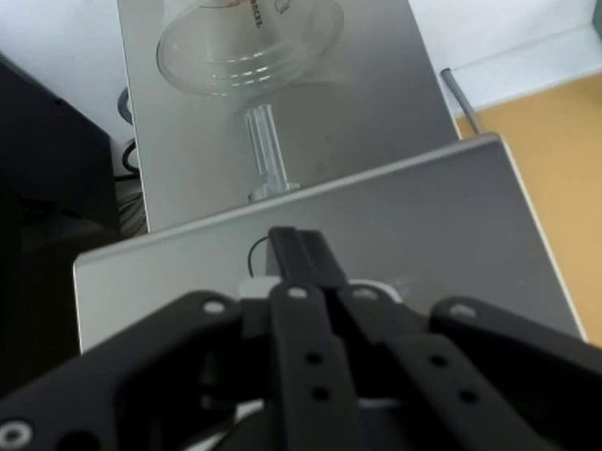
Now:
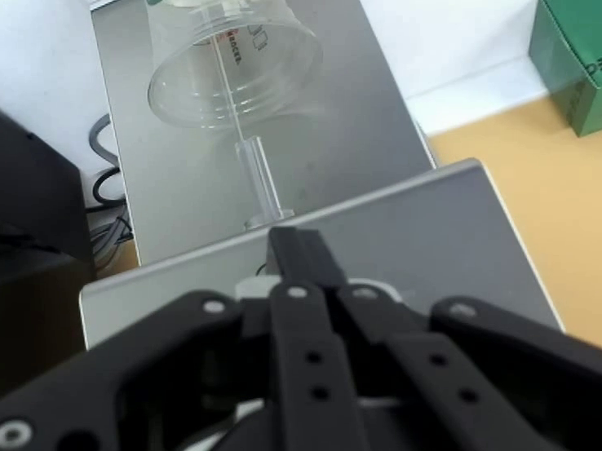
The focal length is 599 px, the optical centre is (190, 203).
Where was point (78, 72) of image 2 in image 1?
[105, 37]
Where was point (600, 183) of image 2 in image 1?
out of view
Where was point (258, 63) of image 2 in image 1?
[278, 27]
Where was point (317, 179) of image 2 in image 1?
[336, 151]
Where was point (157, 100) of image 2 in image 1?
[168, 64]
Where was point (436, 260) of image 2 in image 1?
[443, 243]
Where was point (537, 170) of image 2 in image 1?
[593, 149]
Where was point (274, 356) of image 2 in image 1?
on the gripper
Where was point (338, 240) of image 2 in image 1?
[339, 217]
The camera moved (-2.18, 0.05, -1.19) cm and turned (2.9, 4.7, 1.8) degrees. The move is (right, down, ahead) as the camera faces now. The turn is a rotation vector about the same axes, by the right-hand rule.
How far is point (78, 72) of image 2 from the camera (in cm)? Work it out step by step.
Match in image 1: (105, 37)
Lens distortion: small
Without the rotation = (105, 37) rotated by (-2.9, -4.7, -1.8) degrees = (51, 70)
Parallax in x = 51 - 78 = -27 px
Pixels from centre = 51 - 190 = -139 px
Depth = (focal length × move right - pixels from centre × move ahead) / parallax = (599 × (-2.18) - (-139) × (-1.19)) / (-27) = (-1305.82 - 165.41) / (-27) = -1471.23 / (-27) = 54.5 cm
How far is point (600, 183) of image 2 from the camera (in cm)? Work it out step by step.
Match in image 1: out of view, so can't triangulate
Estimated depth ≈ 63.2 cm
